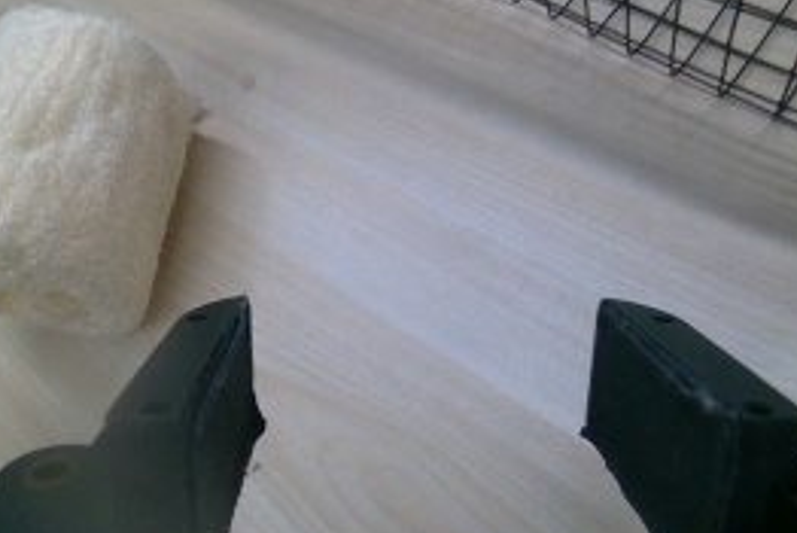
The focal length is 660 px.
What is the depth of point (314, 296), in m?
0.185
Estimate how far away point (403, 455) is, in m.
0.161
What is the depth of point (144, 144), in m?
0.180
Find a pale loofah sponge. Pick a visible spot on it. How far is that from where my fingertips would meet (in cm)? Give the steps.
Where the fingertips would meet: pixel (415, 354), depth ~ 11.2 cm
Pale loofah sponge: pixel (25, 220), depth ~ 15.6 cm
Ahead = object depth - fingertip depth = 15.6 - 11.2 = 4.4 cm
Right of the fingertips ~ -8.9 cm
Down from the fingertips ~ -2.9 cm
Straight-line distance = sqrt(ahead**2 + right**2 + down**2) = sqrt(4.4**2 + (-8.9)**2 + (-2.9)**2) = 10.3 cm
